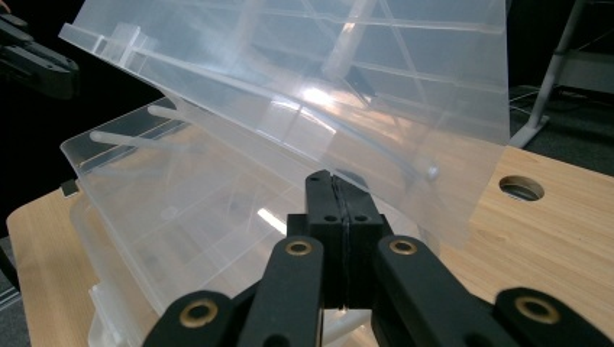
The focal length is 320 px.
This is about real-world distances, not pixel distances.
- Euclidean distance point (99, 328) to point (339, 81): 0.277 m.
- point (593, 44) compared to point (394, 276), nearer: Point (394, 276).
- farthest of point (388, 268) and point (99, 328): Point (99, 328).
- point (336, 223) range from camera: 0.078 m.
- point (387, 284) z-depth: 0.065 m.
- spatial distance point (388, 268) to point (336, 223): 0.018 m.
